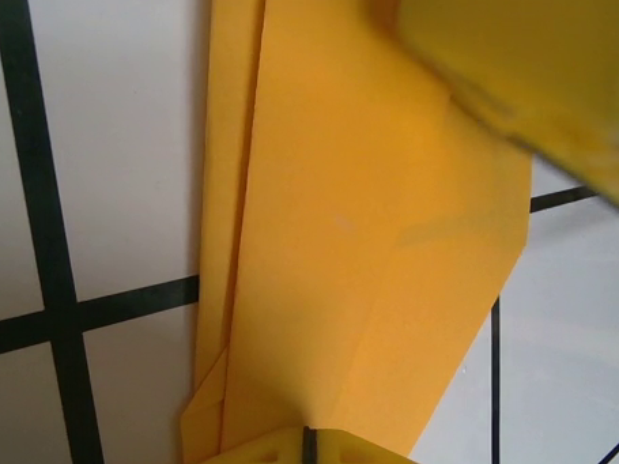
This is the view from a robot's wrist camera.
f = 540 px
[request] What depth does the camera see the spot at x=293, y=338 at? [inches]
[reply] Somewhere near 4 inches.
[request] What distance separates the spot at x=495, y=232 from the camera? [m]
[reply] Its depth is about 0.13 metres.
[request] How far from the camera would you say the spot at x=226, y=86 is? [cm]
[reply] 8 centimetres or so.
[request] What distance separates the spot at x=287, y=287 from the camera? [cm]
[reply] The camera is 9 centimetres from the spot at x=287, y=287.
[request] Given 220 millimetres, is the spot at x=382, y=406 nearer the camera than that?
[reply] yes
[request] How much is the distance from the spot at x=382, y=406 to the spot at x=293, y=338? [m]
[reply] Around 0.03 metres.
